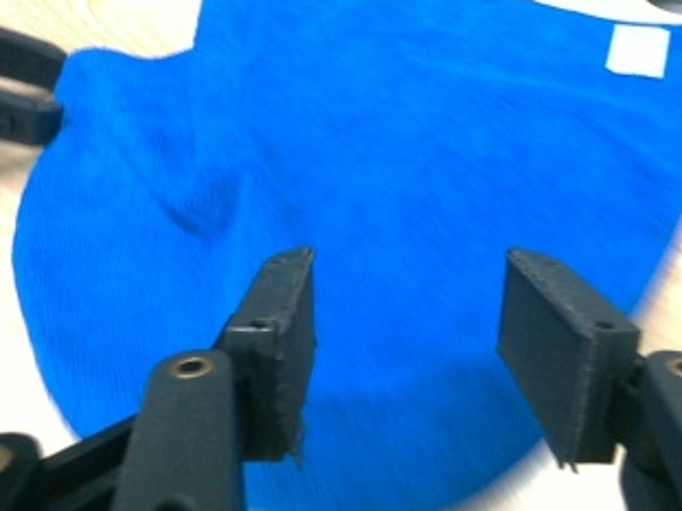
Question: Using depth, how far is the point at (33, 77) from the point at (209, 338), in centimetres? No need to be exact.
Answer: My estimate is 19 cm.

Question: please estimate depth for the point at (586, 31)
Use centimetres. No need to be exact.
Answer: 23 cm or so.

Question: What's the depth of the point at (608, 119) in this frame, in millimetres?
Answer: The point at (608, 119) sits about 194 mm away.

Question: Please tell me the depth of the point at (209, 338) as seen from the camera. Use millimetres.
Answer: Its depth is about 169 mm.

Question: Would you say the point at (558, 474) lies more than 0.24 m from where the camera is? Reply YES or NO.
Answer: NO

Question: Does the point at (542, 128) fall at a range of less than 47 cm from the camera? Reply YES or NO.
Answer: YES

